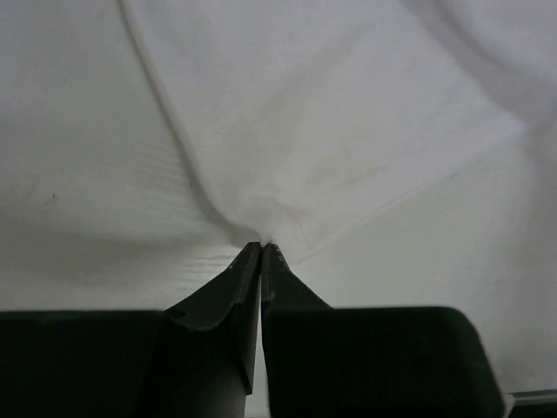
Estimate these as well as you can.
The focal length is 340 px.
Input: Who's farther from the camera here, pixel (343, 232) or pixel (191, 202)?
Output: Pixel (343, 232).
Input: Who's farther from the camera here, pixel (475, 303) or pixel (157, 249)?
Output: Pixel (475, 303).
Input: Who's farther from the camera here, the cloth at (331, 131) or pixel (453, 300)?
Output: Pixel (453, 300).
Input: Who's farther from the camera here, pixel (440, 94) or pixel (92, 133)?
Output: Pixel (440, 94).
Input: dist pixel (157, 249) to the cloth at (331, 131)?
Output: About 10.5 cm.
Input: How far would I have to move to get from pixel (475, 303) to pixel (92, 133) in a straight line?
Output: About 30.5 cm.
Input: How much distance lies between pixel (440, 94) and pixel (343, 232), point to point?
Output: About 10.0 cm.
